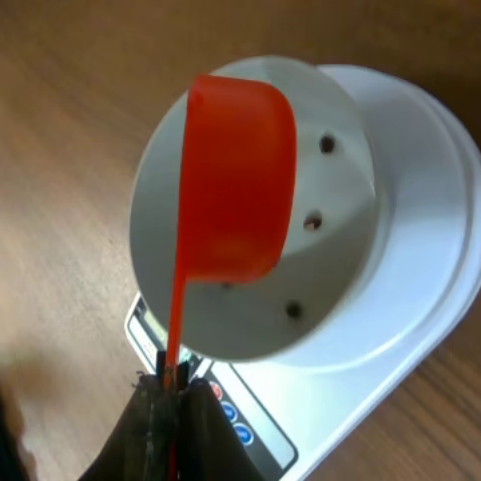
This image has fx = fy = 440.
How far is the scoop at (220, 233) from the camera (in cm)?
10.7
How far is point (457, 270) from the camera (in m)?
0.160
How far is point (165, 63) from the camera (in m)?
0.342
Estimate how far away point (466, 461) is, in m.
0.180
